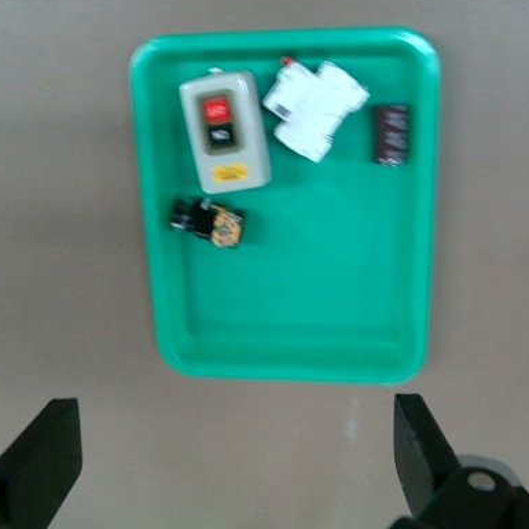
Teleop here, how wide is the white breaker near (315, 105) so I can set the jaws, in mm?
64 millimetres
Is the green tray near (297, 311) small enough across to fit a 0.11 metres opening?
no
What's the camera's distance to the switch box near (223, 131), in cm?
44.2 centimetres
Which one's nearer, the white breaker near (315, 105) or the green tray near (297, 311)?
the white breaker
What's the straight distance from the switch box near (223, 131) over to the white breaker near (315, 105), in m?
0.079 metres
